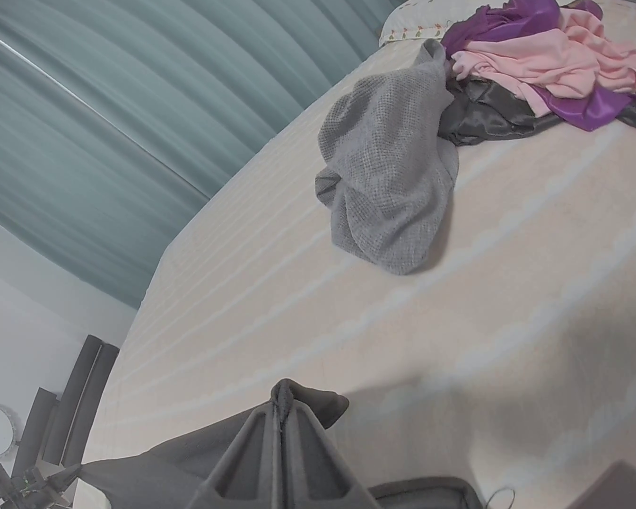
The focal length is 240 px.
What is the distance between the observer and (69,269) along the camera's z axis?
157.7 centimetres

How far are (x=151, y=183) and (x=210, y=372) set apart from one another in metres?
1.601

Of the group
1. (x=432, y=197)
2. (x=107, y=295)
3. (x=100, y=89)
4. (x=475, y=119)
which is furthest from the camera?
(x=107, y=295)

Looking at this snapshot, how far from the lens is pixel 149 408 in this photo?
36.4 cm

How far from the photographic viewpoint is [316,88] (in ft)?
4.014

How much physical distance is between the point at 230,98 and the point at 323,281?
135.4cm

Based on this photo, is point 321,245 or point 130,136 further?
point 130,136

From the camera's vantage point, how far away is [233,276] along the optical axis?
1.477 feet

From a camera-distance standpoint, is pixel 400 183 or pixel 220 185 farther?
pixel 220 185

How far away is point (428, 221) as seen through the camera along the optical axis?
0.627 feet

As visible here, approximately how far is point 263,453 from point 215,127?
154.9cm

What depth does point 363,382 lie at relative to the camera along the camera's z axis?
0.587 ft

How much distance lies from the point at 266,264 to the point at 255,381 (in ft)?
0.633

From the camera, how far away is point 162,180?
140.6 cm

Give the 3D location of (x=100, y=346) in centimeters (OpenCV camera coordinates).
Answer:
(-189.0, 78.1, 153.2)

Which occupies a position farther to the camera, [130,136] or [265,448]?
[130,136]

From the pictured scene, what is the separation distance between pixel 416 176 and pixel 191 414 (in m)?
0.404

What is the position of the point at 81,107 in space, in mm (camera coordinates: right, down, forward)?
(-1416, -989, 970)

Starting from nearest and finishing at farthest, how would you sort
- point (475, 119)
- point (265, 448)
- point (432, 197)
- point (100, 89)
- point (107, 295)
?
point (265, 448)
point (432, 197)
point (475, 119)
point (100, 89)
point (107, 295)

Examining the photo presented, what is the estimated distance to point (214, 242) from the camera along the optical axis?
67.3cm

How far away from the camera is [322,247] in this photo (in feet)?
1.049

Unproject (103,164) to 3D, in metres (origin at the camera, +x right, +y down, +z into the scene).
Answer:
(-1.420, -0.661, 1.241)

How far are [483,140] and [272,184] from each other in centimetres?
49.4
